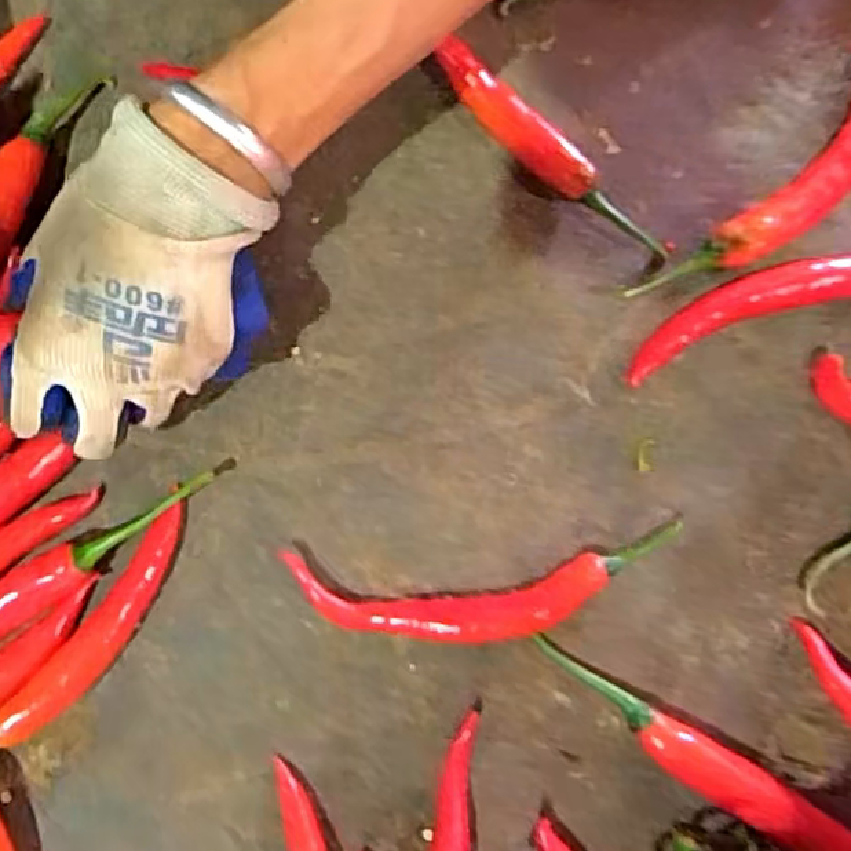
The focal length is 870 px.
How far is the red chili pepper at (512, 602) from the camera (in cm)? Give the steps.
Edge pixels: (280, 559), (680, 528)
Real size ≈ 16.5 cm
Size in pixels = √((680 − 280)² + (559 − 528)²) = 401 px
Depth = focal length × real size ÷ size in pixels = 870 × 16.5 ÷ 401 = 35.8 cm
